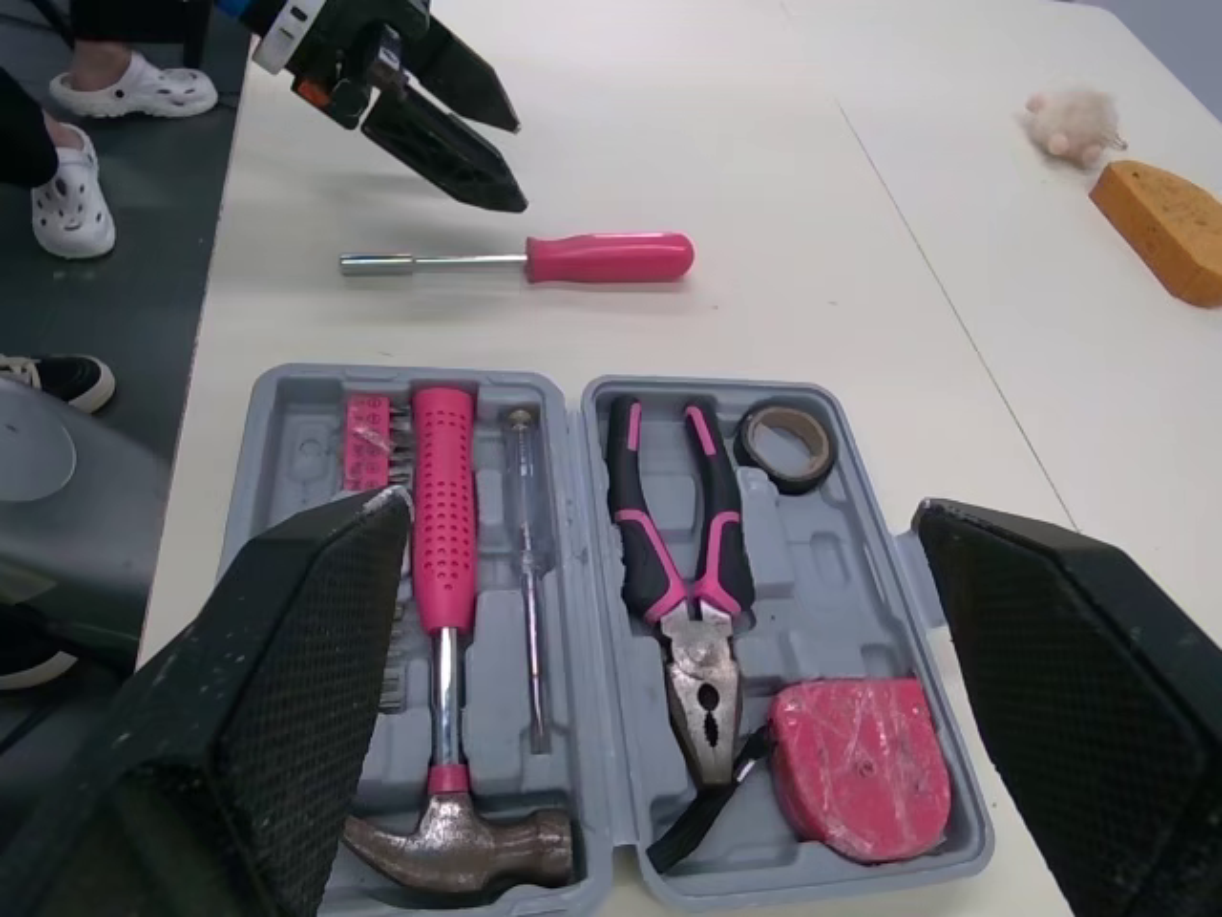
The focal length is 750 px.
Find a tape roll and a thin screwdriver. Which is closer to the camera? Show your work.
Tape roll: pixel (770, 419), depth ≈ 33.2 cm
Thin screwdriver: pixel (600, 256), depth ≈ 36.9 cm
Depths: 33.2 < 36.9
Closer: tape roll
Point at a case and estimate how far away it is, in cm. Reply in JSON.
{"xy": [846, 600], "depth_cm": 29.4}
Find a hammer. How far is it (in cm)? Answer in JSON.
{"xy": [455, 854], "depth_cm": 20.9}
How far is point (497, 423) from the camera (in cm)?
30.8
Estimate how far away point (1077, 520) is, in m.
0.354
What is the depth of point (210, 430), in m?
0.294
